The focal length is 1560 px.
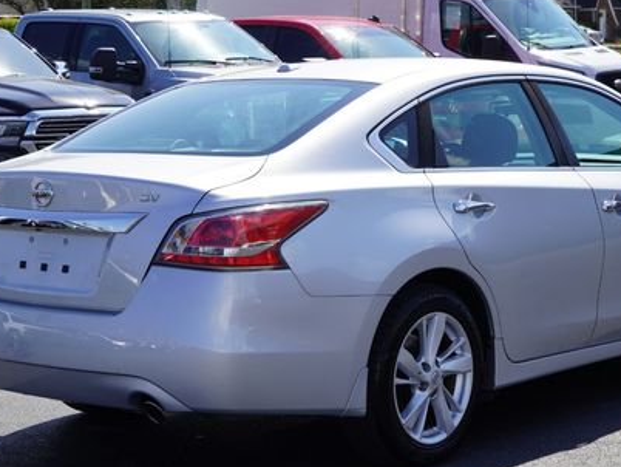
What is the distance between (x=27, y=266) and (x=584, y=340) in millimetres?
2478

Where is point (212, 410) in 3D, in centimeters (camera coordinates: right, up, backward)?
(-35, -62, -553)

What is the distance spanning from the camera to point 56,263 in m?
5.81

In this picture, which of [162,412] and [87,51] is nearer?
[162,412]

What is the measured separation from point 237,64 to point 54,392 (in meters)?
10.8

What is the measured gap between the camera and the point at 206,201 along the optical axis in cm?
561

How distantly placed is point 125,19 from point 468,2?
8.18 m

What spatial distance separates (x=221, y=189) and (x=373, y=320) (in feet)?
2.45

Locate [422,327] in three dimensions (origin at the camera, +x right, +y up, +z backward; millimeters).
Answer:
(433, -361, -6047)

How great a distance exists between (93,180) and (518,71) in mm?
2214

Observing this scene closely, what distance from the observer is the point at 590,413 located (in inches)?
278

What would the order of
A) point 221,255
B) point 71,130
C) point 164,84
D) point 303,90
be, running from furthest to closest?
point 164,84 > point 71,130 > point 303,90 > point 221,255

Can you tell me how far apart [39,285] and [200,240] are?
0.70 meters

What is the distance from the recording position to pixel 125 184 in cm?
574

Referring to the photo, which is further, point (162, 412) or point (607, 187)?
point (607, 187)

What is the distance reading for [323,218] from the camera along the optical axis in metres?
5.74

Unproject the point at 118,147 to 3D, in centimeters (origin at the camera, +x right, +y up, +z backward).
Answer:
(-79, 35, -643)

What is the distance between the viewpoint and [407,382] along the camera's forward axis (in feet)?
19.7

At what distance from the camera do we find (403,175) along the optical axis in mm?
6155

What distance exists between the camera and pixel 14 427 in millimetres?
6884

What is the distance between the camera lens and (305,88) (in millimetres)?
6632

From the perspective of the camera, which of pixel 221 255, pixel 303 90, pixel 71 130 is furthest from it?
pixel 71 130
